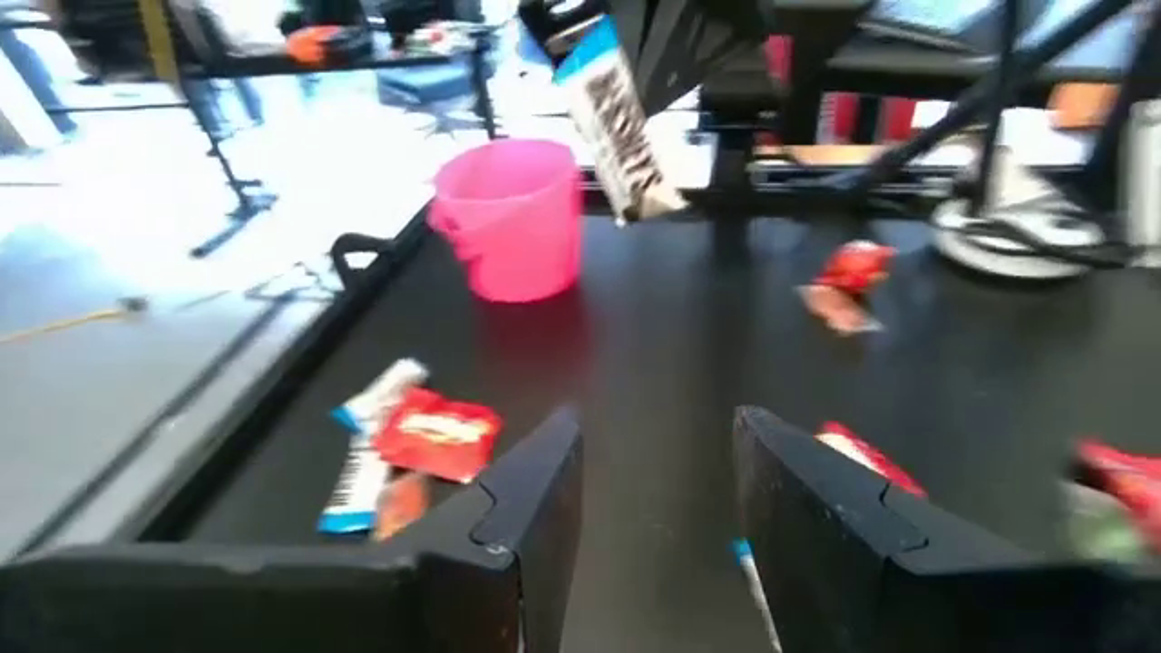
<question>how wide would u say the red candy wrapper at (438, 436) is
Answer in meters.</question>
<answer>0.083 metres.</answer>
